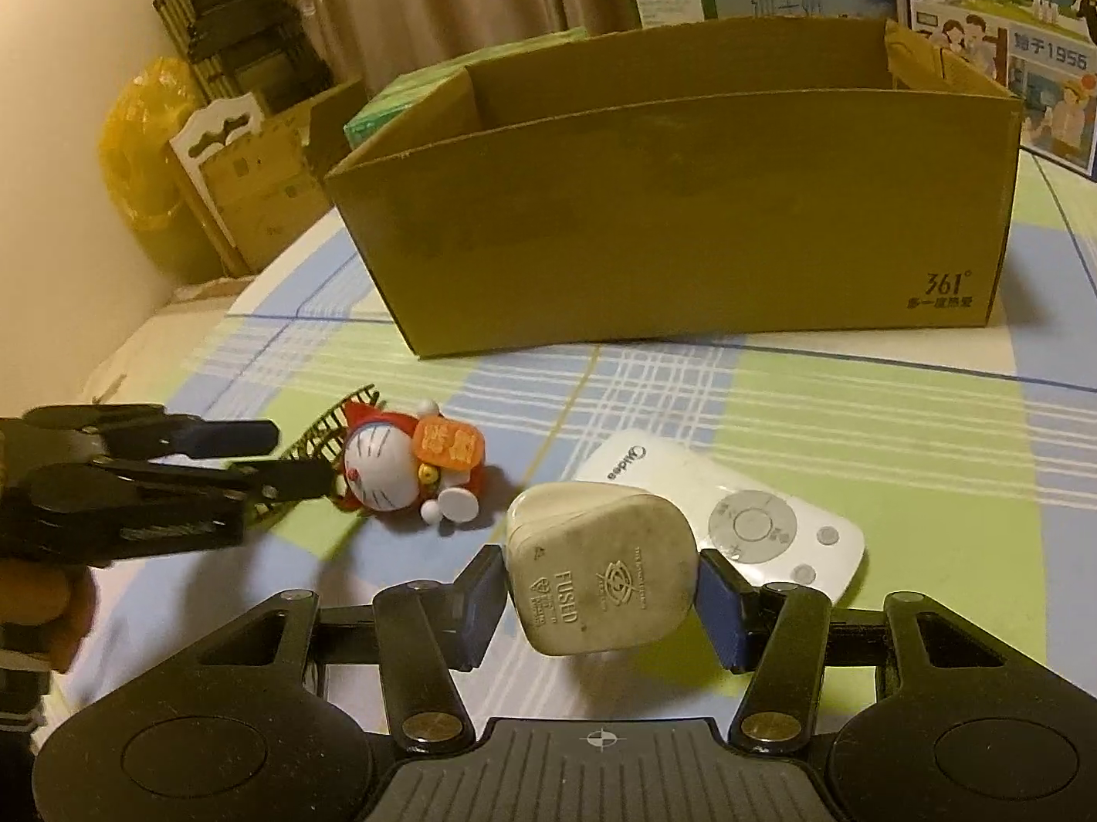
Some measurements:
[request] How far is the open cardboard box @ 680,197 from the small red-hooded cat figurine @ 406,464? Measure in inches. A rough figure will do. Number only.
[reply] 7
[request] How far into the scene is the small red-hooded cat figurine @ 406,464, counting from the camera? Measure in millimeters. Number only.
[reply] 236
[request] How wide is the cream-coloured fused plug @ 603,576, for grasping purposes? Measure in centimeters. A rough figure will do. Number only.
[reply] 4
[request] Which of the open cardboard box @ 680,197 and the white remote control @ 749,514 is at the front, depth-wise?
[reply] white remote control
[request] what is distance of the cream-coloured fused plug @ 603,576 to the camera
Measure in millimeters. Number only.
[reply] 123
